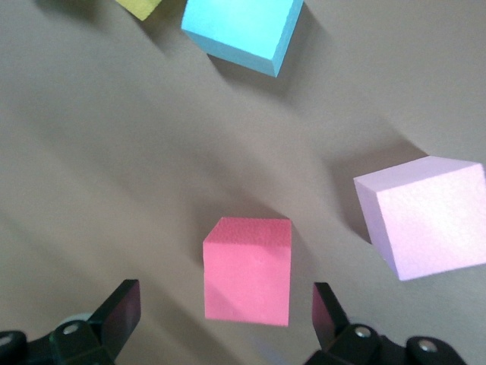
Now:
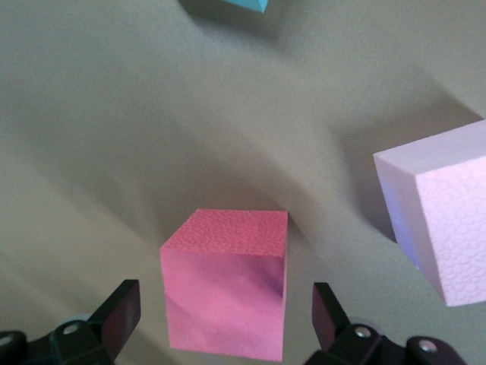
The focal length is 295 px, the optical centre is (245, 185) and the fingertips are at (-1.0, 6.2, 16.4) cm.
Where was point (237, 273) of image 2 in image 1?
[257, 260]
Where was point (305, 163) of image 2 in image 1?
[304, 183]
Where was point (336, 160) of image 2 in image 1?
[326, 182]
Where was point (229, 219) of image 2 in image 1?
[248, 224]
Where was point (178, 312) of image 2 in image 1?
[213, 290]
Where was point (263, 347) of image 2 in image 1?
[274, 315]
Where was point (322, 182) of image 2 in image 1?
[316, 198]
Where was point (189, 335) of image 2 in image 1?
[220, 308]
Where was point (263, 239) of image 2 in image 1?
[275, 236]
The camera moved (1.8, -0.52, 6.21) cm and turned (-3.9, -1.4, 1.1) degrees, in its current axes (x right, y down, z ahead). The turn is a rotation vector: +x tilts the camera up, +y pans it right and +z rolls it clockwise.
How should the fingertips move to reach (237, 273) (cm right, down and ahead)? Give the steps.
Same point in image 1: (257, 260)
Lens distortion: small
With the camera's turn undone = (257, 260) rotated by (3.9, 1.4, -1.1) degrees = (265, 239)
Parallax in y = 239 - 273 = -34 px
Pixels from centre = 239 - 185 = 54 px
Depth = (focal length × move down - pixels from centre × move ahead) / parallax = (295 × (-0.52) - 54 × 6.21) / (-34) = (-153.4 - 335.34) / (-34) = -488.74 / (-34) = 14.4 cm
Right of the camera = (x - centre x) × depth / focal length = (237 - 245) × 14.4 / 295 = -0.4 cm
Down from the camera = (y - centre y) × depth / focal length = (273 - 185) × 14.4 / 295 = 4.3 cm
From the fingertips = (right, down, depth) - fingertips = (-0.4, 4.3, 14.4) - (-1.0, 6.2, 16.4) = (0.6, -1.9, -2.0) cm
Is that point where the fingertips would close? no
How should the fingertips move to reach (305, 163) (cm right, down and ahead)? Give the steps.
Same point in image 1: (304, 183)
Lens distortion: small
With the camera's turn undone = (304, 183) rotated by (3.9, 1.4, -1.1) degrees = (311, 162)
Parallax in x = 311 - 305 = 6 px, too small to triangulate
Estimated depth ≈ 17.9 cm
Right of the camera = (x - centre x) × depth / focal length = (305 - 245) × 17.9 / 295 = 3.6 cm
Down from the camera = (y - centre y) × depth / focal length = (163 - 185) × 17.9 / 295 = -1.3 cm
From the fingertips = (right, down, depth) - fingertips = (3.6, -1.3, 17.9) - (-1.0, 6.2, 16.4) = (4.6, -7.5, 1.5) cm
Is that point where the fingertips would close? no
